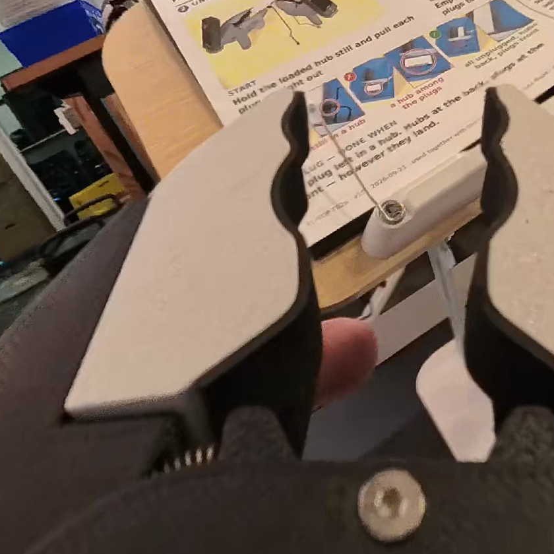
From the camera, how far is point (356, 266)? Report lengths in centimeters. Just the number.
23.8

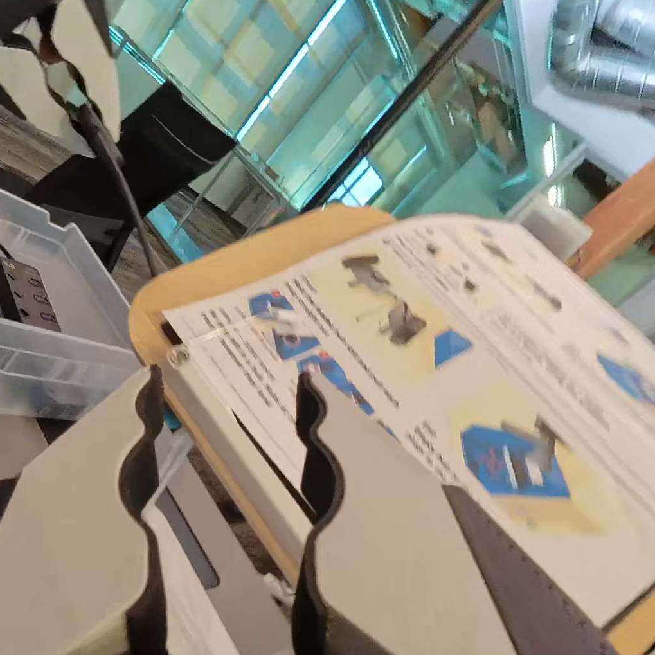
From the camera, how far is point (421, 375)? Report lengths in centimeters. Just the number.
35.2

